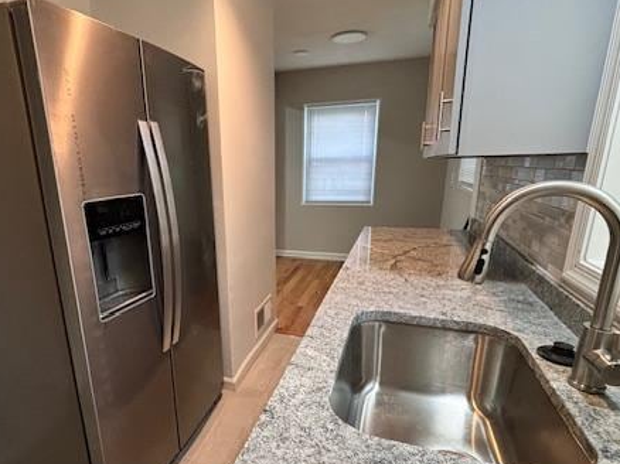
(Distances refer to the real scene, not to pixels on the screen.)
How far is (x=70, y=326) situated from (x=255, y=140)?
1638mm

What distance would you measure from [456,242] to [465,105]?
1151 millimetres

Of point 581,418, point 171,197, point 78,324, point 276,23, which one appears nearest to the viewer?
point 581,418

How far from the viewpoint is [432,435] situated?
0.94 meters

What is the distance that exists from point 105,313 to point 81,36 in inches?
34.2

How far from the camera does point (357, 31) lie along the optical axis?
11.3 ft

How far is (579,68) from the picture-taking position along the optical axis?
108 cm

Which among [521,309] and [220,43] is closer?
[521,309]

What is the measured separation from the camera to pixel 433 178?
4715mm

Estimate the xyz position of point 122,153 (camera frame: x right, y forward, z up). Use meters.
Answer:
(-0.66, 1.16, 0.27)

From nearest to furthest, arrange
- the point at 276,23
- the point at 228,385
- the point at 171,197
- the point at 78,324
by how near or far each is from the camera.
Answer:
1. the point at 78,324
2. the point at 171,197
3. the point at 228,385
4. the point at 276,23

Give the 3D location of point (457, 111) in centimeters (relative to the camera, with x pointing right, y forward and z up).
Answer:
(43, 119, 36)

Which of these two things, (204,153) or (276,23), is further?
(276,23)

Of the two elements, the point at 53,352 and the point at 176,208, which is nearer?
the point at 53,352

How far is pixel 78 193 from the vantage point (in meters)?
0.98

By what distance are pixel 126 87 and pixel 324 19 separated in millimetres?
2416

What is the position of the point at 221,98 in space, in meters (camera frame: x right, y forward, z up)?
(-0.48, 1.83, 0.69)

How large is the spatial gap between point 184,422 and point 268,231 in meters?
1.42

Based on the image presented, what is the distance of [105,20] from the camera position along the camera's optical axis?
1830 mm

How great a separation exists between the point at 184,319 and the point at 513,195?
1.35 metres

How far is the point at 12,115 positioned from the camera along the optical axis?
91 centimetres

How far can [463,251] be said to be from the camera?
6.37 feet

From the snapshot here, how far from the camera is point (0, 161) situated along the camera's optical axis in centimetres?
94
